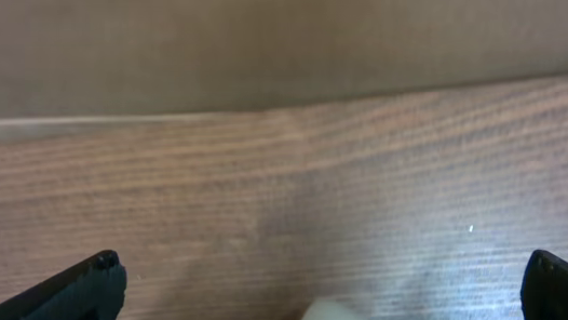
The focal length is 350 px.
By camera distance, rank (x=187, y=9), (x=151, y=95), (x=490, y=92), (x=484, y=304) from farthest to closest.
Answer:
(x=151, y=95)
(x=490, y=92)
(x=187, y=9)
(x=484, y=304)

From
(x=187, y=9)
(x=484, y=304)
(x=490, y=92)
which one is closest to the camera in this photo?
(x=484, y=304)

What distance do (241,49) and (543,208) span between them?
193mm

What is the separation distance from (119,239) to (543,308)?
0.22 m

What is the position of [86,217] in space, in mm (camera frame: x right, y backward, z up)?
(-128, -235, -37)

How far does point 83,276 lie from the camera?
3.14 inches

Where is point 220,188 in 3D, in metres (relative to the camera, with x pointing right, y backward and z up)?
(-0.039, -0.223, -0.018)

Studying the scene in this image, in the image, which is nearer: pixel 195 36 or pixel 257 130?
pixel 195 36

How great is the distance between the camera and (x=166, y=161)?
24.1 centimetres

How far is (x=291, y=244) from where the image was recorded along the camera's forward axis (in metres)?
0.20

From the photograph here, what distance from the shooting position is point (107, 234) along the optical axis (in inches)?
8.90

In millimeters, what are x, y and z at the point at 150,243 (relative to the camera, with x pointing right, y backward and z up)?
(-80, -217, -50)

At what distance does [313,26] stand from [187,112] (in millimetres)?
119

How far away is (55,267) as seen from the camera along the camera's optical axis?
0.734 feet

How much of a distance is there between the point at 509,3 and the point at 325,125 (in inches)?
4.76

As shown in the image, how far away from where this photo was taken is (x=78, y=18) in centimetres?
20.3

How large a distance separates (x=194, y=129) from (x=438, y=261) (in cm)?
17.5

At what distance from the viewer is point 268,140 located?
9.10 inches

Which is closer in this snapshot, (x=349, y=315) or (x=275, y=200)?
(x=349, y=315)

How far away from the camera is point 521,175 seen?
0.612 ft

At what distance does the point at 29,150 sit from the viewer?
27.2cm

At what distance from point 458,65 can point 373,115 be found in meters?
0.06
